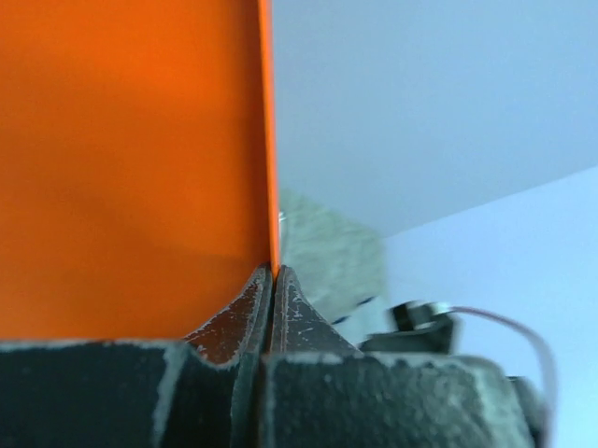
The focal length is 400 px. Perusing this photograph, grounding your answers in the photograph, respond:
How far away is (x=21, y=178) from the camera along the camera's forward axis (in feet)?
0.495

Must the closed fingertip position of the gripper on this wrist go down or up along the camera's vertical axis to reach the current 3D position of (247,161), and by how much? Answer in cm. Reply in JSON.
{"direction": "up", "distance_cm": 4.0}

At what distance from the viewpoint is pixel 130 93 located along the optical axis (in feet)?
0.432

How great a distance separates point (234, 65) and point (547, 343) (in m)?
0.848

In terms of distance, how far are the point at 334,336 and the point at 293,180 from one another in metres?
0.733

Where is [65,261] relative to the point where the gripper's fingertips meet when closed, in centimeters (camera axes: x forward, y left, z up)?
(1.4, 8.8, 0.3)

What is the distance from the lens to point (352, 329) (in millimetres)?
783

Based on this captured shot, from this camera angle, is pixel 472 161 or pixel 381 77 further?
pixel 472 161

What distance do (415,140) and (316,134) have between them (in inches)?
6.83

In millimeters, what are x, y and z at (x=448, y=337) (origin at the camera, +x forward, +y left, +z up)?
(421, -157, -119)

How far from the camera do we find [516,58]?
543 millimetres

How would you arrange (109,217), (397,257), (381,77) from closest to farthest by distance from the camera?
(109,217)
(381,77)
(397,257)

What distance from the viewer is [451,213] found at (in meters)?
0.963

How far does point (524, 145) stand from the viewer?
2.377ft

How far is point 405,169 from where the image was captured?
785 mm

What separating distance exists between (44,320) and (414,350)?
0.327 metres

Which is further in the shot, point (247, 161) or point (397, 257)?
point (397, 257)

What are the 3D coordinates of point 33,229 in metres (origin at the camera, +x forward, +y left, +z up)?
(0.158, 0.106, -0.002)

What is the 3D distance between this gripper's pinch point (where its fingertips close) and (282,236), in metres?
0.627

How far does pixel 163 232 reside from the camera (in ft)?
0.494

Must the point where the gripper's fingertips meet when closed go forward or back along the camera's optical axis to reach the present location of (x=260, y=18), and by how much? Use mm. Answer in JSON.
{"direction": "back", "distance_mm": 32}

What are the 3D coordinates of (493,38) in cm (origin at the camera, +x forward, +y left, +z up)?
(51.2, -24.8, 23.6)

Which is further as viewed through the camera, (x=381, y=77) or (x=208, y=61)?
(x=381, y=77)

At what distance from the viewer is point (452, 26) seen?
494mm

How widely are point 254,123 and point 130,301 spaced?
0.093m

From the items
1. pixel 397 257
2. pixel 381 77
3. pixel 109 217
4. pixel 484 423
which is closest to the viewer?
pixel 484 423

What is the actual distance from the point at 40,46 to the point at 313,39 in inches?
16.63
